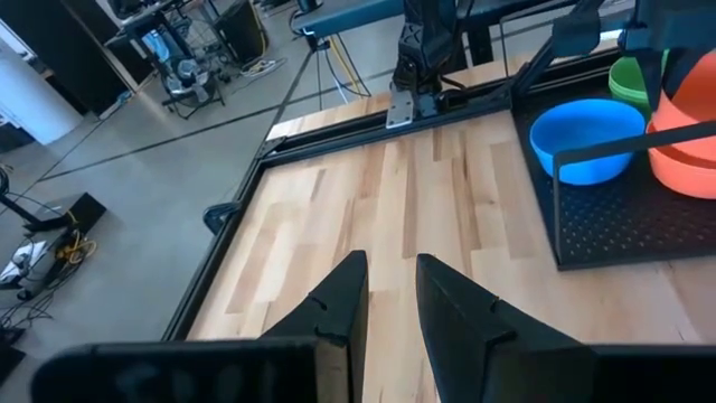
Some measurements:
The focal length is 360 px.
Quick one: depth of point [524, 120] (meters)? Roughly 0.570 m
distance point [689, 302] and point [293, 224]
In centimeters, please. Roughly 50.2 cm
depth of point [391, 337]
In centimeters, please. Roughly 40.3 cm
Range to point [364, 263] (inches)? Roughly 3.8 in
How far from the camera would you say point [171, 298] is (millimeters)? Roughly 2032 mm
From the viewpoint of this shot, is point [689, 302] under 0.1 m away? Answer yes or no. No
